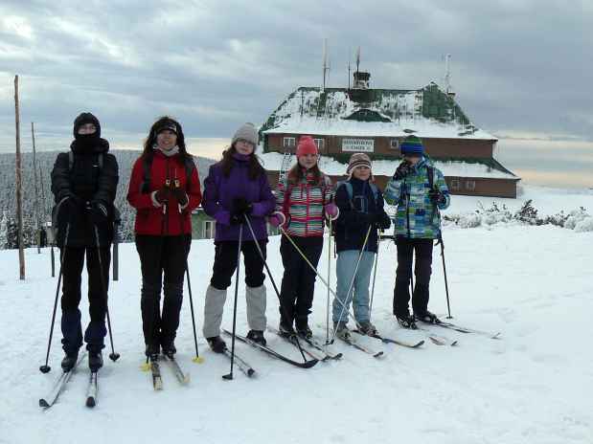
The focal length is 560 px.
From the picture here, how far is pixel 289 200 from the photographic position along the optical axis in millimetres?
5449

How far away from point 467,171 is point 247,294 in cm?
3440

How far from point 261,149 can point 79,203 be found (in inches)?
1410

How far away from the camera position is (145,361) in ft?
16.1

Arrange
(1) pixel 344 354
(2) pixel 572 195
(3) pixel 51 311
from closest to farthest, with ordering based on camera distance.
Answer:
(1) pixel 344 354, (3) pixel 51 311, (2) pixel 572 195

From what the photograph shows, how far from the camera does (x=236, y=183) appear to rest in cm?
503

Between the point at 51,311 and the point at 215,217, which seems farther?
the point at 51,311

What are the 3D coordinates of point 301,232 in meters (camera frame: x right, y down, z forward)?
(0.05, 0.10, 5.42)

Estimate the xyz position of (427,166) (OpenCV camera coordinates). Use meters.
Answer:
(1.40, -0.59, 6.00)

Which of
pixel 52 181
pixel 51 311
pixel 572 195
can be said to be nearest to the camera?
pixel 52 181

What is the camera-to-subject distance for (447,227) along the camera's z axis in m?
20.5

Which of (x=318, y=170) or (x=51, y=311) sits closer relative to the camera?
(x=318, y=170)

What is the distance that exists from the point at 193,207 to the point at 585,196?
119 ft

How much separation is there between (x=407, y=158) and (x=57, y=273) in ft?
32.5

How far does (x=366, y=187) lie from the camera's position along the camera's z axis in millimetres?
5766

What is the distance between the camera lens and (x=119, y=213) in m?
4.66

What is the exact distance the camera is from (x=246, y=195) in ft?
16.6

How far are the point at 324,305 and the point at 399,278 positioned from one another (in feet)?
6.18

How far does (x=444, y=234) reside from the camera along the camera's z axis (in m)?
15.1

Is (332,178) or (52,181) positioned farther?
(332,178)

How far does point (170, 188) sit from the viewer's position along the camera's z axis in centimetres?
458

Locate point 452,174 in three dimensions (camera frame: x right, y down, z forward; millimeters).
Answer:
(10402, -3159, 37438)

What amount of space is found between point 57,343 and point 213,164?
2.39m
